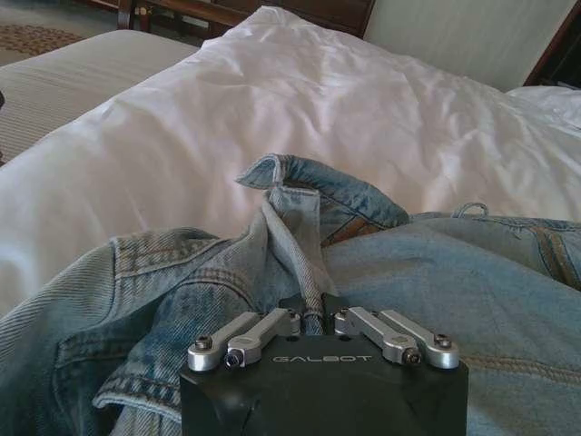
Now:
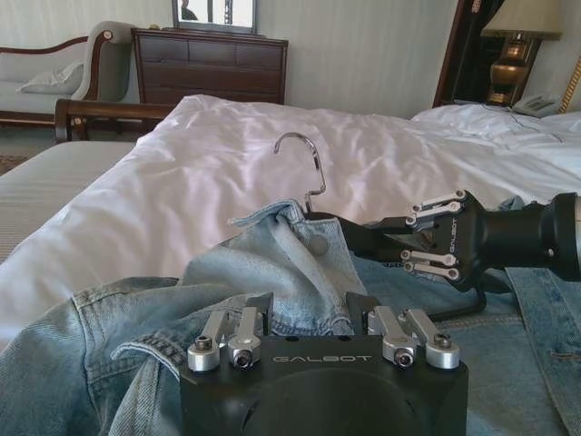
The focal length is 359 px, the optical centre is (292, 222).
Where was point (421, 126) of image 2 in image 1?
[518, 104]
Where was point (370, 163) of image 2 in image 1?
[464, 135]
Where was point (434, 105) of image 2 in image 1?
[528, 82]
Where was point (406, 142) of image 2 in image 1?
[503, 119]
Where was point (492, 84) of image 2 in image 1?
out of view
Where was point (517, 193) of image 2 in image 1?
out of view
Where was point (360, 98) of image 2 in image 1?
[445, 56]
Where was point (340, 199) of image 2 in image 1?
[427, 171]
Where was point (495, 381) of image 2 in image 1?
out of view
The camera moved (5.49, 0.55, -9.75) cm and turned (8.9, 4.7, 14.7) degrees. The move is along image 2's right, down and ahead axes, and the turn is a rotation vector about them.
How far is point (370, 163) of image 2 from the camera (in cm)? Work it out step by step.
In image 1: (464, 135)
Lens distortion: small
Corrected for the turn = (464, 135) rotated by (-8.9, -4.7, -14.7) degrees = (406, 159)
Parallax in x = 406 − 370 = 36 px
Pixels from centre = 406 − 292 = 114 px
Depth = (focal length × move right − pixels from centre × move ahead) ÷ parallax = (359 × 5.49 − 114 × (-9.75)) ÷ 36 = (1970.91 − (-1111.5)) ÷ 36 = 3082.41 ÷ 36 = 85.6 cm
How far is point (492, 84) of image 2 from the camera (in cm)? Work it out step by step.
In image 1: out of view, so can't triangulate
Estimated depth ≈ 233.7 cm
